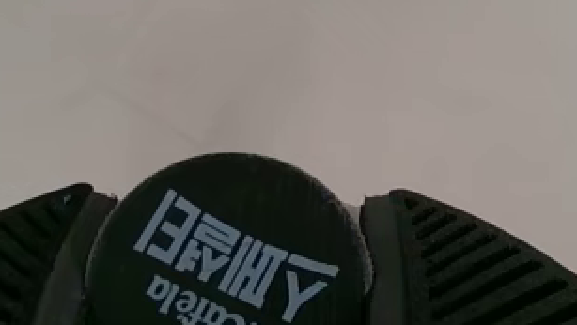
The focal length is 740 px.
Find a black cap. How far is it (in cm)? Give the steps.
Location: (226, 273)
Opposite edges: (91, 297), (363, 297)
Apparent size = 363 - 91 = 272 px
True size: about 3.6 cm
Distance from the camera = focal length * true size / apparent size = 740 * 3.6 / 272 = 9.8 cm
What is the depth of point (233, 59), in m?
0.31
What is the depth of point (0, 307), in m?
0.09
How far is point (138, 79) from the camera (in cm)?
30.5
